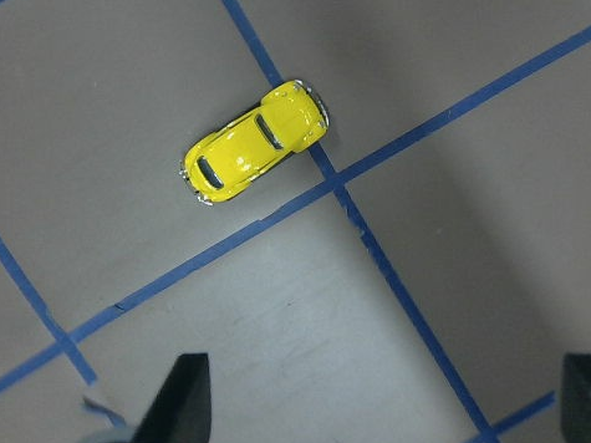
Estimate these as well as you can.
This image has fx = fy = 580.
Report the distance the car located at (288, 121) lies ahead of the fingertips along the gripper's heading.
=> Something like 240 millimeters.
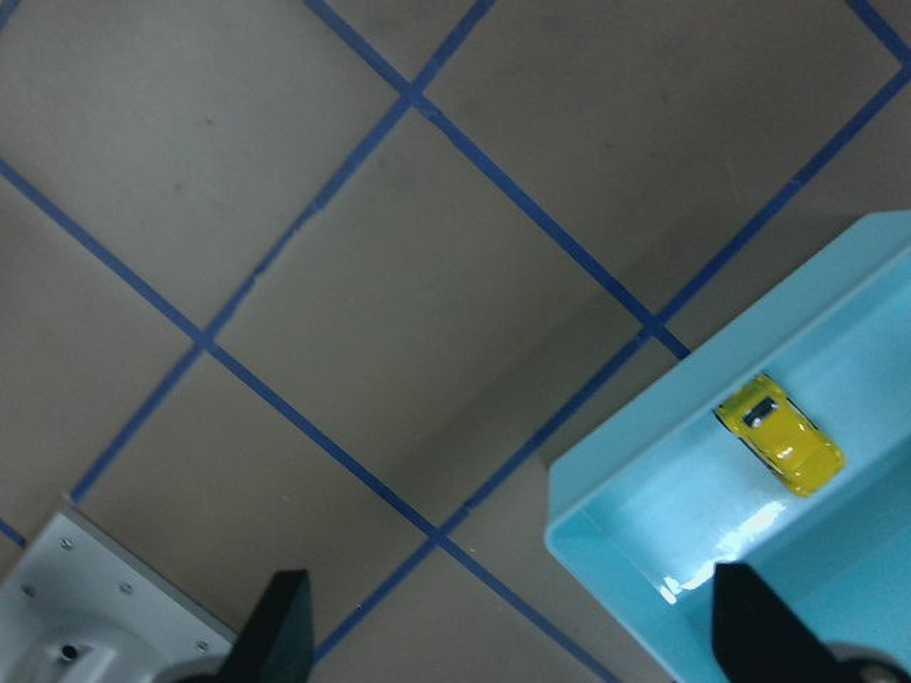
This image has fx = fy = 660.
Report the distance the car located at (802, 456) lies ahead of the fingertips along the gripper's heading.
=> Something like 299 millimeters.
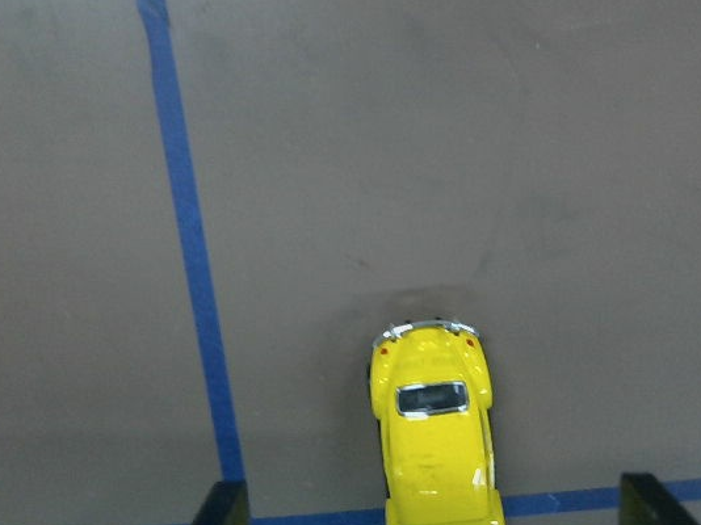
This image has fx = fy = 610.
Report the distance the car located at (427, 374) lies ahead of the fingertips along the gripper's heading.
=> Something like 66 millimeters.
